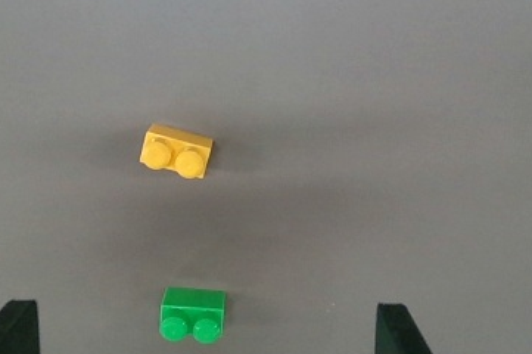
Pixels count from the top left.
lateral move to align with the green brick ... 0.043 metres to the left
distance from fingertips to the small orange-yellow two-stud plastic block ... 0.371 metres
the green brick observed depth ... 0.566 metres
